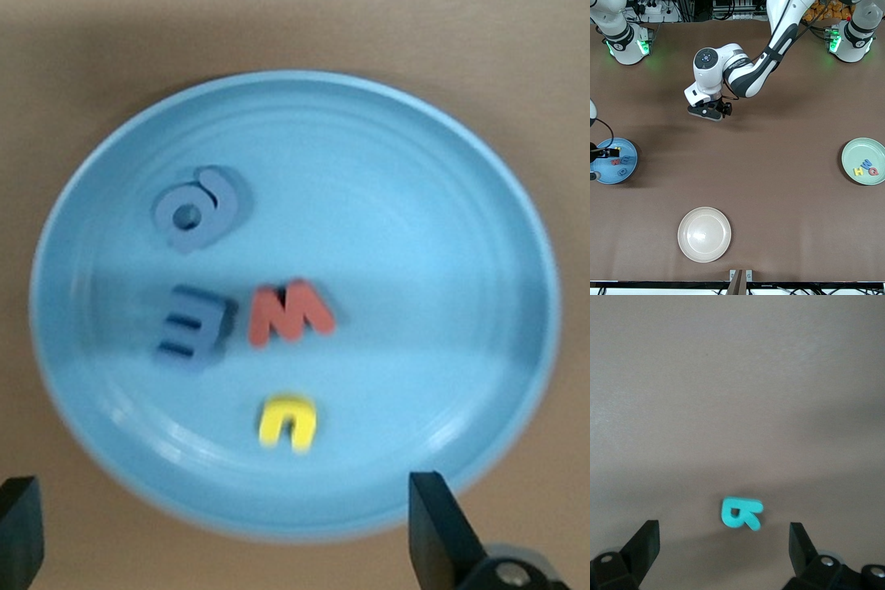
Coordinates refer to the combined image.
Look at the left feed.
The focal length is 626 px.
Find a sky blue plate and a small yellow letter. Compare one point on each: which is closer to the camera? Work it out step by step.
Sky blue plate: pixel (426, 223), depth ≈ 23.5 cm
Small yellow letter: pixel (303, 422), depth ≈ 26.5 cm
Compare the depths: 23.5 < 26.5
Closer: sky blue plate
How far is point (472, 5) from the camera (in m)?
0.212
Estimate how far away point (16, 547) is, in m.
0.134
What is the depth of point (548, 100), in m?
0.223
